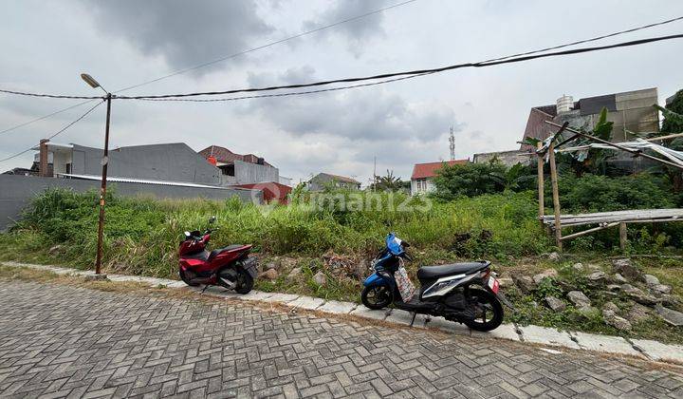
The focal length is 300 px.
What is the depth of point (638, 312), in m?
3.510
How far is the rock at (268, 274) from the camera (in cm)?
563.7
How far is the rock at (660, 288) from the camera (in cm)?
388.3
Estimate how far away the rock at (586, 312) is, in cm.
359.4
